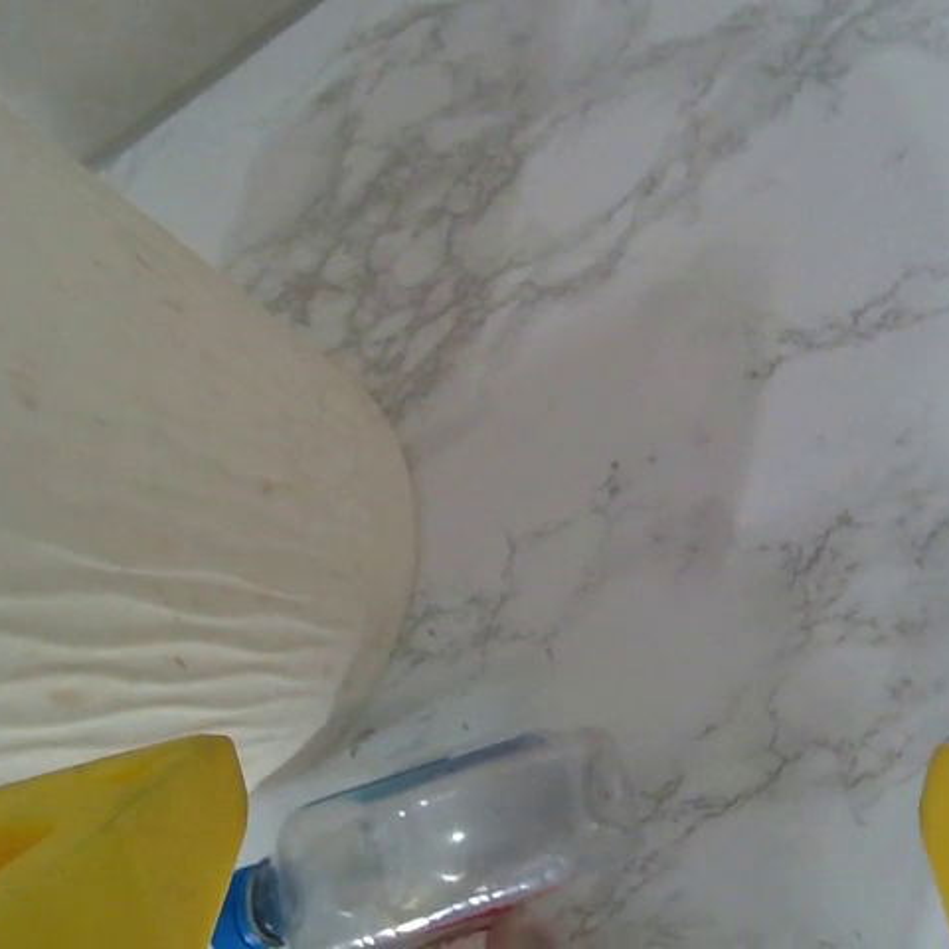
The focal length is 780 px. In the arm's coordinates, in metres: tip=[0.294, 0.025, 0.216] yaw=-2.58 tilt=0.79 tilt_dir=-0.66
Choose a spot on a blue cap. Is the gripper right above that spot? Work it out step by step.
Blue cap: pixel (238, 914)
Going straight down, the gripper lands at: (768, 742)
Gap right in the image ≈ -0.186 m
Gap up in the image ≈ -0.061 m
Image right, in the arm's axes = (cos(yaw), sin(yaw)) = (cos(-2.58), sin(-2.58)) = (-0.846, -0.533)
Image up, in the arm's axes = (-sin(yaw), cos(yaw)) = (0.533, -0.846)
Move = gap right * image right + gap up * image up = -0.186 * (-0.846, -0.533) + (-0.061) * (0.533, -0.846) = (0.125, 0.151) m
Goal = tip + move = (0.294, 0.025) + (0.125, 0.151) = (0.419, 0.176) m
Distance to move = sqrt(0.125^2 + 0.151^2) = 0.196 m
Lined up (within 0.02 m)? 0.196 >= 0.02, so no
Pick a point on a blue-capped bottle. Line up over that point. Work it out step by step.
Blue-capped bottle: pixel (414, 859)
Going straight down, the gripper lands at: (768, 742)
Gap right in the image ≈ -0.124 m
Gap up in the image ≈ -0.041 m
Image right, in the arm's axes = (cos(yaw), sin(yaw)) = (cos(-2.58), sin(-2.58)) = (-0.846, -0.533)
Image up, in the arm's axes = (-sin(yaw), cos(yaw)) = (0.533, -0.846)
Move = gap right * image right + gap up * image up = -0.124 * (-0.846, -0.533) + (-0.041) * (0.533, -0.846) = (0.083, 0.101) m
Goal = tip + move = (0.294, 0.025) + (0.083, 0.101) = (0.377, 0.126) m
Distance to move = sqrt(0.083^2 + 0.101^2) = 0.131 m
Lined up before the move (within 0.02 m)? 0.131 >= 0.02, so no
